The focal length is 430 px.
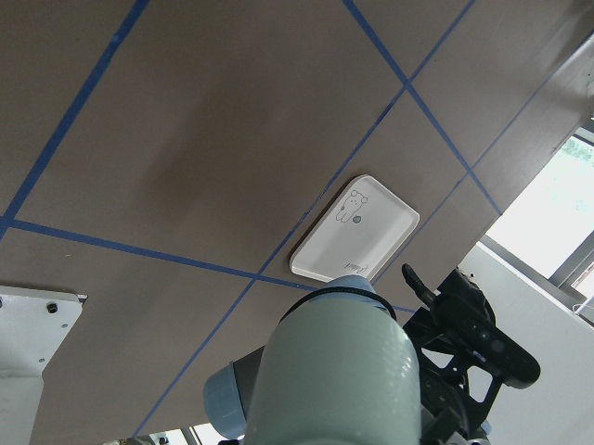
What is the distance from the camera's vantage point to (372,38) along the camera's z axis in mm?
569

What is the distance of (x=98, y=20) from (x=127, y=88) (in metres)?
0.067

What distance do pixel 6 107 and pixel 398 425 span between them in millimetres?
396

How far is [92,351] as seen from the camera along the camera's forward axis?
2.041 ft

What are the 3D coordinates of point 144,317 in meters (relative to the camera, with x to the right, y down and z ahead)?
(-0.227, 0.139, 0.642)

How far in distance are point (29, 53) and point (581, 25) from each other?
0.997 metres

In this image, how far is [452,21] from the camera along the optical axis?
25.22 inches

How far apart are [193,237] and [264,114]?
0.645ft

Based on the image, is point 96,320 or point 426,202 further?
point 426,202

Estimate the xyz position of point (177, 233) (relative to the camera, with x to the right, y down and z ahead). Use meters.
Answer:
(-0.160, 0.012, 0.578)

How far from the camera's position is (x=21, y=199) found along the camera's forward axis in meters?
0.427

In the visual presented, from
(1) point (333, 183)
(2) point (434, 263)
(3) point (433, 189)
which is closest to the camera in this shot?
(1) point (333, 183)

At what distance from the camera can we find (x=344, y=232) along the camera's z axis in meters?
0.824

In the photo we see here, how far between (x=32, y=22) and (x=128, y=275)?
1.066 feet

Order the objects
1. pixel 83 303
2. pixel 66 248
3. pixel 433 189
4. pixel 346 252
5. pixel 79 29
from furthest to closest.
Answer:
pixel 433 189 → pixel 346 252 → pixel 83 303 → pixel 66 248 → pixel 79 29

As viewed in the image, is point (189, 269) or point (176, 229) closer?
point (176, 229)

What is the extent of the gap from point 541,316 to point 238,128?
221.7 cm

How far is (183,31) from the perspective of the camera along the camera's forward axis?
1.379 ft

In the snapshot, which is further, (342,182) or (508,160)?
(508,160)

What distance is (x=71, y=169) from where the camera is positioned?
44.0cm

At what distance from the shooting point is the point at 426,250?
112.6 centimetres

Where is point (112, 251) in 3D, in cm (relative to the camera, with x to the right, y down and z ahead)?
(-22.8, 3.4, 53.3)

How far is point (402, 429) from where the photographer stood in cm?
23.1
